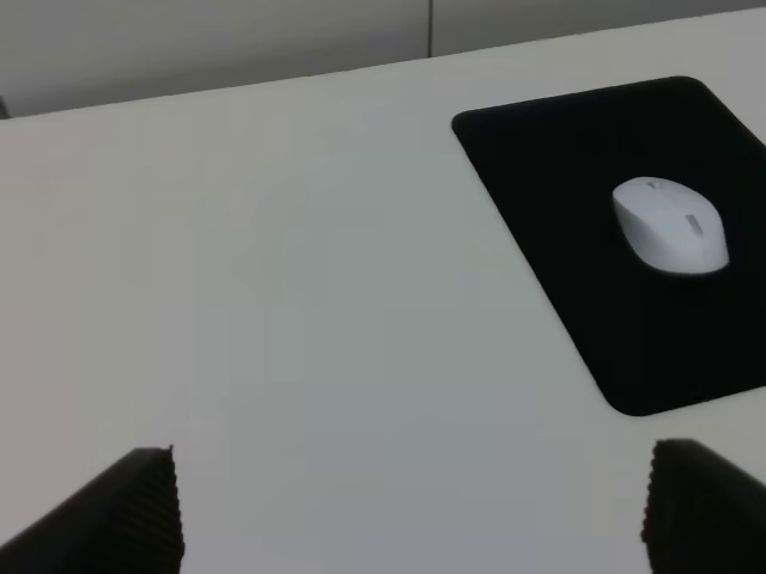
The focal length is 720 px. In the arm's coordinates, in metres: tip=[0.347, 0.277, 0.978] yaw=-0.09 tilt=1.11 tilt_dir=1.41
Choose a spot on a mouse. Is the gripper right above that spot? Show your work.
Mouse: at (670, 224)
Spot straight below the gripper: below the picture
Error right in the picture ≈ 0.221 m
Error up in the picture ≈ 0.298 m
Picture right, in the arm's axes = (cos(yaw), sin(yaw)) = (cos(-0.09), sin(-0.09)) = (0.996, -0.090)
Picture up, in the arm's axes = (-sin(yaw), cos(yaw)) = (0.090, 0.996)
Move = error right × picture right + error up × picture up = 0.221 × (0.996, -0.090) + 0.298 × (0.090, 0.996) = (0.247, 0.277) m
New position = tip + move = (0.347, 0.277) + (0.247, 0.277) = (0.594, 0.554) m
Distance to move = √(0.247² + 0.277²) = 0.371 m
Lined up (within 0.02 m)? 0.371 ≥ 0.02, so no
